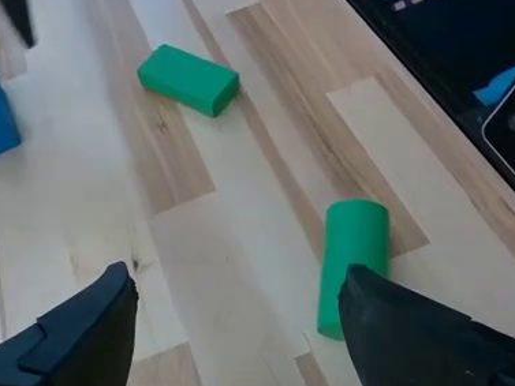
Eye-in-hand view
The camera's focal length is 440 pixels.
> If you cropped rows off the bottom of the photo one at a time, which of the cylinder at (357,218) or the green rectangular block at (178,75) would disappear first?
1: the cylinder
2: the green rectangular block
1
> Would the green rectangular block at (178,75) be right of centre in a horizontally flipped copy of this image?
1: no
2: yes
2
> Exchanging the green rectangular block at (178,75) with the cylinder at (357,218), does the cylinder at (357,218) travel toward the image's right or left side?
1: left
2: right
1
> If the camera had to dodge the cylinder at (357,218), which way should it dodge, right or left?
1: left
2: right
1
